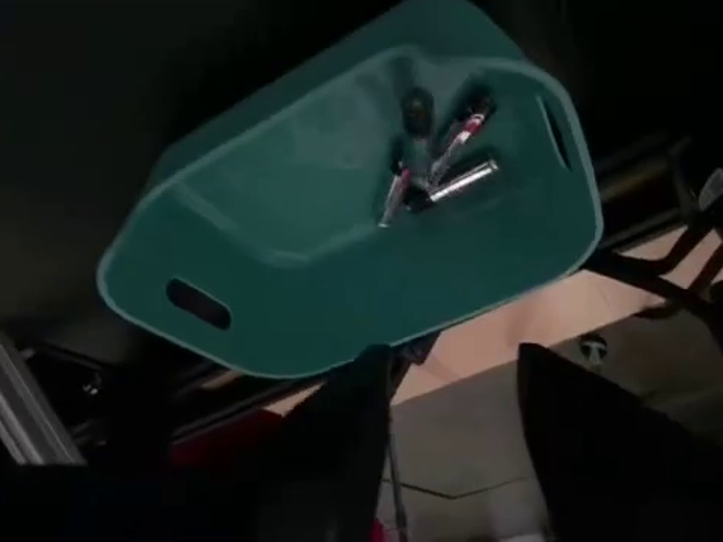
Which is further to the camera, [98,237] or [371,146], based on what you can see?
[98,237]

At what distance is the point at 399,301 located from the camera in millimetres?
197

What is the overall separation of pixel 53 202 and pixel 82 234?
19 millimetres

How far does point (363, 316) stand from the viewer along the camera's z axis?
0.20 m

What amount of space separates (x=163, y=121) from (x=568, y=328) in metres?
0.27

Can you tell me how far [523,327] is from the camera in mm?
315

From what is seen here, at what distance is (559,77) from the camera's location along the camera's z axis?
16.8 cm

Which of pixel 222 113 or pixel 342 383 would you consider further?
pixel 222 113

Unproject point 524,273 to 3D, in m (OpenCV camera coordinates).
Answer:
(0.058, 0.001, 0.169)

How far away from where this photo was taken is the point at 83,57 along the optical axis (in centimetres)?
16.0

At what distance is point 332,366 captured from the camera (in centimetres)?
20.1

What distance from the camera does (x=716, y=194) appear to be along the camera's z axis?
18.0 centimetres

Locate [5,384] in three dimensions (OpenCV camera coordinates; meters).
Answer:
(-0.187, 0.060, 0.274)

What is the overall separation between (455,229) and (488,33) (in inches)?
3.40

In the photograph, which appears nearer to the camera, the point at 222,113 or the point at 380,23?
the point at 380,23

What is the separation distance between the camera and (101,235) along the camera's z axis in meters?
0.22

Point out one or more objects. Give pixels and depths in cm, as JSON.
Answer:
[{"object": "teal tray", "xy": [297, 286], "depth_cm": 22.7}]

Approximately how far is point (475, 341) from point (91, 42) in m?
0.26
